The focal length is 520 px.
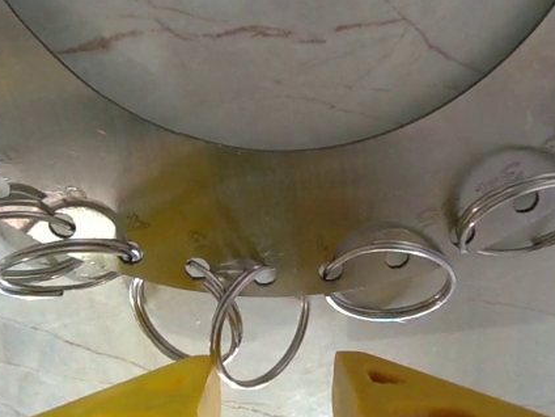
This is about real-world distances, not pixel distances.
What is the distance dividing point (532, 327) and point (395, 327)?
0.090 ft

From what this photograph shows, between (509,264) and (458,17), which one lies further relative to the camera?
(509,264)

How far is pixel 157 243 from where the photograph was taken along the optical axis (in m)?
0.091

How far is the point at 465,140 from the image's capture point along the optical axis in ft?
0.278

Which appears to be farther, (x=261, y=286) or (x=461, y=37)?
(x=261, y=286)

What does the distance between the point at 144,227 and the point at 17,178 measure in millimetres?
23

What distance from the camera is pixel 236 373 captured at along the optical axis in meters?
0.107

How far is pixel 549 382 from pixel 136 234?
0.091 meters

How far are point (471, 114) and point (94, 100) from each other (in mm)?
60

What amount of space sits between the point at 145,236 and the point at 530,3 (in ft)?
0.235

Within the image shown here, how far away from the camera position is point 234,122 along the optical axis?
8.2 cm

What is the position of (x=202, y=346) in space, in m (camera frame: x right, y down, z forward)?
(-0.015, 0.028, 0.104)

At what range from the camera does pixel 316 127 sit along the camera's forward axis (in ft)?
0.272

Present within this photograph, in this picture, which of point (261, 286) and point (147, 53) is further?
point (261, 286)

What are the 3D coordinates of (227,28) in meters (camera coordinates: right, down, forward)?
(-0.007, -0.027, 0.075)

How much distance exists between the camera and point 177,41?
0.076 meters

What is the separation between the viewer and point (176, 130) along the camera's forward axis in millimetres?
83

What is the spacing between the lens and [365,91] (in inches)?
3.16

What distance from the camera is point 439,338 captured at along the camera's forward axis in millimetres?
104

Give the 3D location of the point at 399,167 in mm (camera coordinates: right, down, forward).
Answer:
(20, -7, 86)

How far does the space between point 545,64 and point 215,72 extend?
2.01 inches
